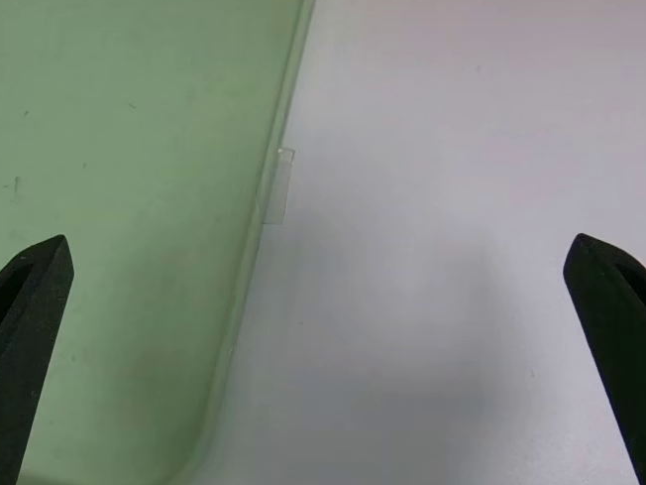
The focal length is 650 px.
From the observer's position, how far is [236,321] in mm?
220

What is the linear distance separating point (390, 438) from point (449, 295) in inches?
2.01

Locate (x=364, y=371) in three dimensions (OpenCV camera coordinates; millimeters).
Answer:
(13, 42, 211)

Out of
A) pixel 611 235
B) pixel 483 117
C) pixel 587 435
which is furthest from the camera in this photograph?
pixel 483 117

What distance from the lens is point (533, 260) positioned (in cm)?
21.8

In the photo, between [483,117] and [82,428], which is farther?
[483,117]

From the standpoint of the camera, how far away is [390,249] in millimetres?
225

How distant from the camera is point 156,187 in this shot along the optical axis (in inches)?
9.61

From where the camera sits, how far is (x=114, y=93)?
10.36 inches

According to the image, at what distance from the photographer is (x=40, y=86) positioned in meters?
0.270

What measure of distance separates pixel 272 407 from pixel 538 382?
8.4 centimetres

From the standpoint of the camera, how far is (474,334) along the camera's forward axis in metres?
0.211

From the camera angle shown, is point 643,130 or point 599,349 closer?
point 599,349

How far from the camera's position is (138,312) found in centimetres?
22.6

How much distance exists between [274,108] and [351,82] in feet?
0.101

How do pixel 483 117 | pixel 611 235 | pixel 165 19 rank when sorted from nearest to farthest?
pixel 611 235 < pixel 483 117 < pixel 165 19

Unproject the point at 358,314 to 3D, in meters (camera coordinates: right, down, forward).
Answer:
(0.011, 0.025, 0.218)

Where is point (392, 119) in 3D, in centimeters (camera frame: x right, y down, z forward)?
(2.5, -4.5, 24.4)

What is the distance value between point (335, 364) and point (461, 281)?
0.050 m

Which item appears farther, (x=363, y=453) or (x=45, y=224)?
(x=45, y=224)

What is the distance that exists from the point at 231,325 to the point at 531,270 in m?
0.101

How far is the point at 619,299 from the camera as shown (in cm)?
10.4

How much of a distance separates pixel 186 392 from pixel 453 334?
0.091m
